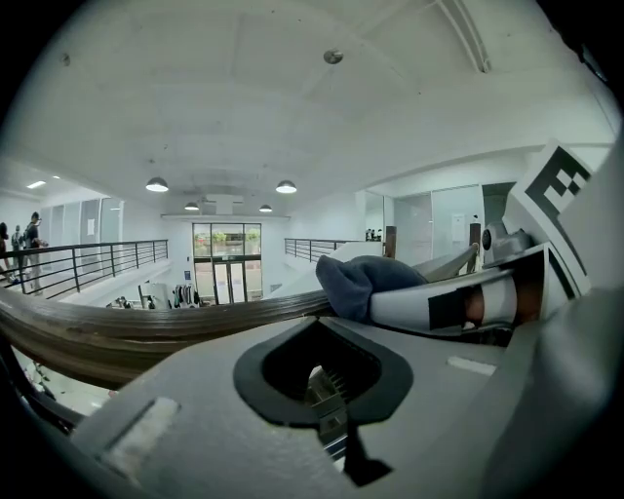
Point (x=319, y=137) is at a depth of 2990 mm.
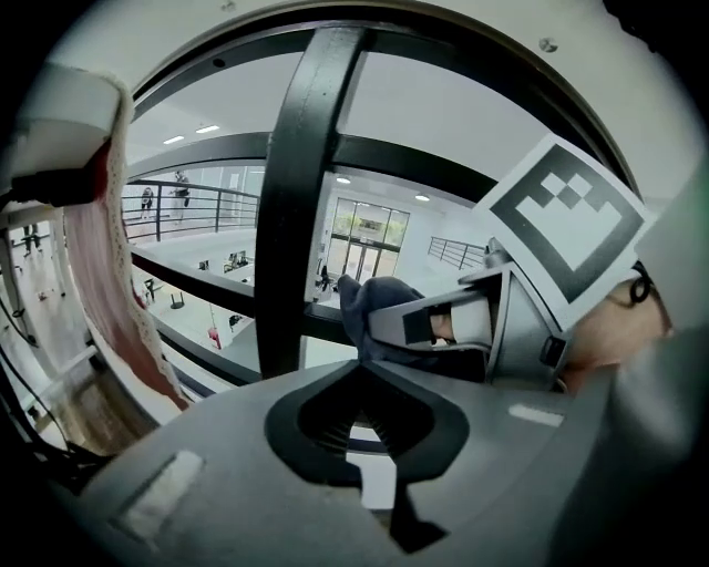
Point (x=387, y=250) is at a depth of 7381 mm.
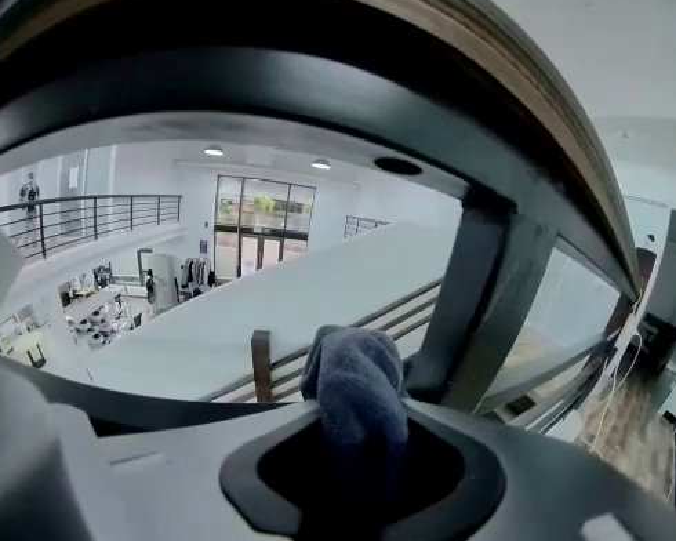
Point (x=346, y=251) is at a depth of 1572 mm.
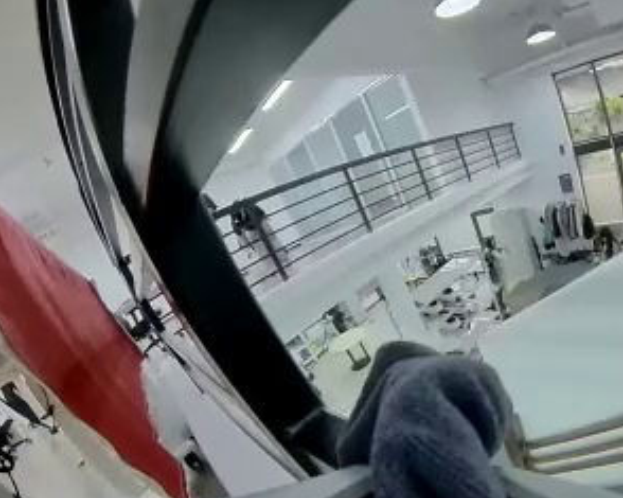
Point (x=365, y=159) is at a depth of 3766 mm.
